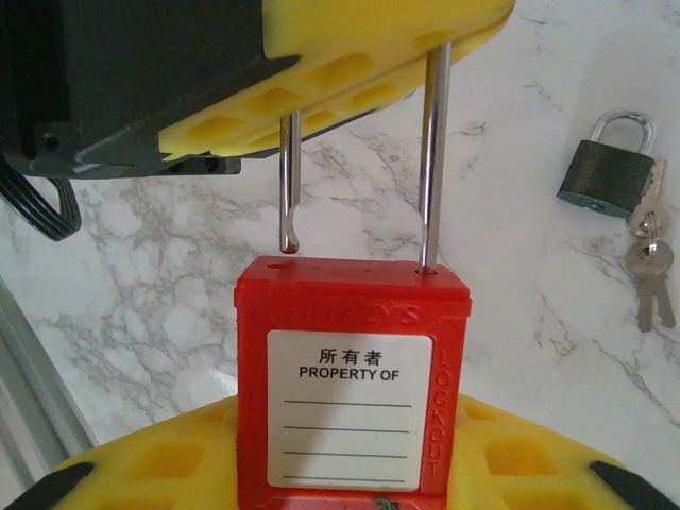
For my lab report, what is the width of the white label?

2.6 centimetres

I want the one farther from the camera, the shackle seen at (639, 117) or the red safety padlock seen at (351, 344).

the shackle

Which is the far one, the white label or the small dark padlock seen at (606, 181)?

the small dark padlock

